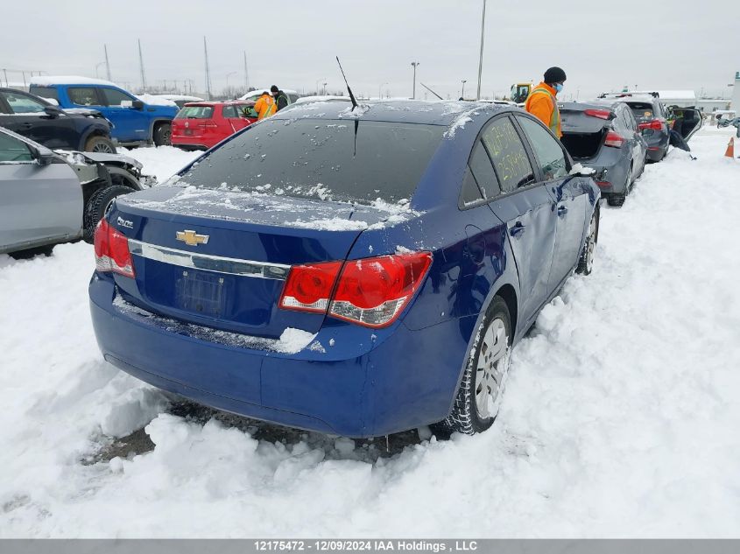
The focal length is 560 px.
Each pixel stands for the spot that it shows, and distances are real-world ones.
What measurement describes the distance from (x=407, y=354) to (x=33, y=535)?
5.30 feet

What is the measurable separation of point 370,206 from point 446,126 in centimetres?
79

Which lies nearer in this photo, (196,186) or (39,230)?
(196,186)

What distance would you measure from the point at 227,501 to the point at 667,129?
14185 mm

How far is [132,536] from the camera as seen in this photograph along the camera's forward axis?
2.14 m

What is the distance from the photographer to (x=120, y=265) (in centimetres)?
264

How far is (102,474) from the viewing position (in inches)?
101

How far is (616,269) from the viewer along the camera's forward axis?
5523 mm

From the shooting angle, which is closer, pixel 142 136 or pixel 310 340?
pixel 310 340

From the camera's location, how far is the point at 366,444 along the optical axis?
9.19ft

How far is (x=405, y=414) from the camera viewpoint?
232 cm

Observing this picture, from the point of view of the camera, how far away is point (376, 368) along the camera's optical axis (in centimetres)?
214

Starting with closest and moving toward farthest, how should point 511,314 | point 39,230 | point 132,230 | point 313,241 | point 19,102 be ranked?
point 313,241, point 132,230, point 511,314, point 39,230, point 19,102

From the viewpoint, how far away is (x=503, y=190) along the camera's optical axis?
121 inches

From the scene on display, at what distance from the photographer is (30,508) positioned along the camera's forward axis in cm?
231

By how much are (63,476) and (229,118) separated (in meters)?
14.0

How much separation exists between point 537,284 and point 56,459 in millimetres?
2799

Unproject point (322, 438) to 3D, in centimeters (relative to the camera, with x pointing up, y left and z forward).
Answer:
(-82, 24, 282)

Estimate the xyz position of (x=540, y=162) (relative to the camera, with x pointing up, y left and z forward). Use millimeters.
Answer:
(793, -1180, 3869)

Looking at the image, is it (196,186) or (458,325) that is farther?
(196,186)

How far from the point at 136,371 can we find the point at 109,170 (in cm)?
463

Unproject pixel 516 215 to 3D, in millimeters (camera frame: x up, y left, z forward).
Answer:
(334, -796, 3049)

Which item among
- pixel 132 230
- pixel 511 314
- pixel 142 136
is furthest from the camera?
pixel 142 136
